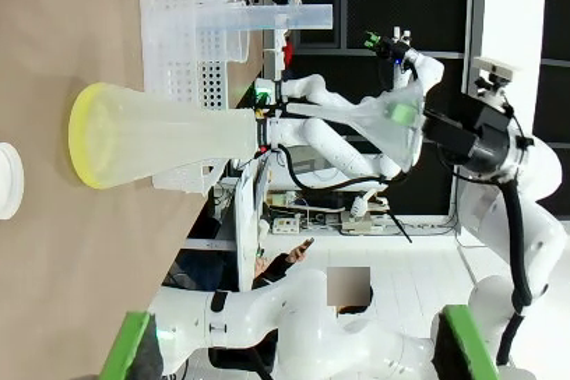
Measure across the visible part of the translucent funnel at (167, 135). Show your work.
Physical size ~ 17.2 cm
Edge pixels: (69, 135), (256, 135)
Size in the image = 256 - 69 = 187 px
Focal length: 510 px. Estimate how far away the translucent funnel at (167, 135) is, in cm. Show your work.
Depth = focal length * physical size / size in the image = 510 * 17.2 / 187 = 46.9 cm
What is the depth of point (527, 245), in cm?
63.4
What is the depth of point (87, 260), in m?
0.469
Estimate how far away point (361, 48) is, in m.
4.571
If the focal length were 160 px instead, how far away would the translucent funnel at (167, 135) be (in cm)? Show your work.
Depth = focal length * physical size / size in the image = 160 * 17.2 / 187 = 14.7 cm
